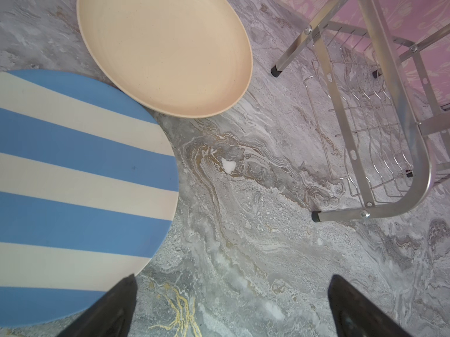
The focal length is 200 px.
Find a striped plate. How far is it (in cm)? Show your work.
Location: (64, 169)
Edges: (65, 72), (65, 316)
Size in the image = 316 - 72 = 244 px
Actual size: about 20.2 cm
Distance = focal length * actual size / size in the image = 200 * 20.2 / 244 = 16.6 cm
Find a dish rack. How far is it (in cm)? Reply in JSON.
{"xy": [390, 170], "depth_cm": 41.9}
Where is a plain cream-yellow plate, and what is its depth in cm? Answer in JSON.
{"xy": [170, 49], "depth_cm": 25.4}
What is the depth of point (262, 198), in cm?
27.2
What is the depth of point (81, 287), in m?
0.17
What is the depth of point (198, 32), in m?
0.28
